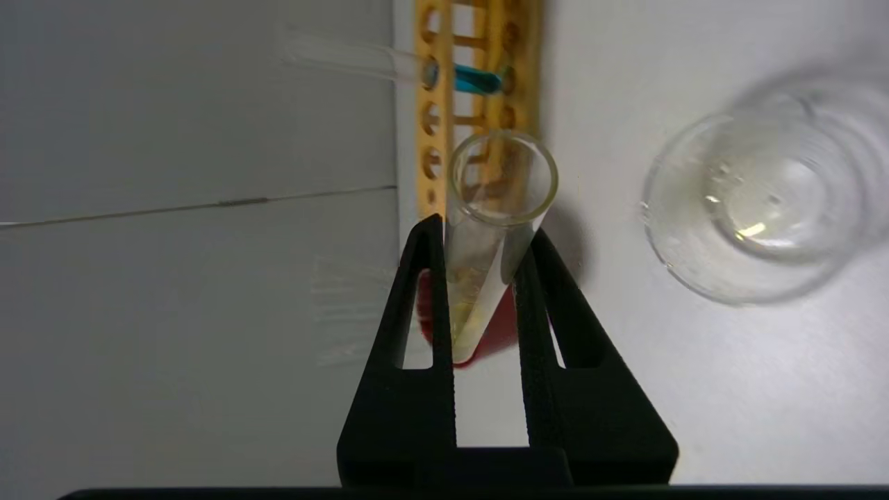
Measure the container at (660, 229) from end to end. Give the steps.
Physical size: about 10.0 cm
Edges: (734, 110), (775, 301)
Size in the image = sqrt((775 - 734)^2 + (301 - 110)^2) = 195 px
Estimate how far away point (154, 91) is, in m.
0.38
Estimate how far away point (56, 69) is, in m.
0.34
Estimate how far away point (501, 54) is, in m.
0.34
